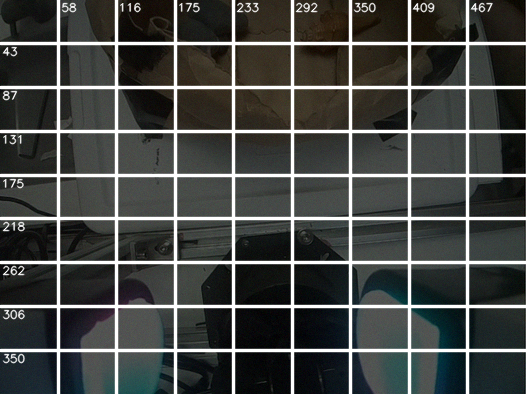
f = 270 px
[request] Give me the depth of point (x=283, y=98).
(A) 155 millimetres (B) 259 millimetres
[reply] B
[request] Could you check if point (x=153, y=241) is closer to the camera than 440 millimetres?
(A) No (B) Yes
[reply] B
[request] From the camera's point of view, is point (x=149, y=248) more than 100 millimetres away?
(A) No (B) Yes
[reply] B
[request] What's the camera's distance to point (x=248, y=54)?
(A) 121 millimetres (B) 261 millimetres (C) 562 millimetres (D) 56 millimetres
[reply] B
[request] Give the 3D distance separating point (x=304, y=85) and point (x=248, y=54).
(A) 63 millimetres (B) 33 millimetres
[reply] A
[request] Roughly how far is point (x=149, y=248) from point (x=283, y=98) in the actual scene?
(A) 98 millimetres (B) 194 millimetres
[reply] B
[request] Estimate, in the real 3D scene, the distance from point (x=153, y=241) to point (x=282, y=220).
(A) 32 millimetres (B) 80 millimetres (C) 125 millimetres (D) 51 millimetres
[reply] C
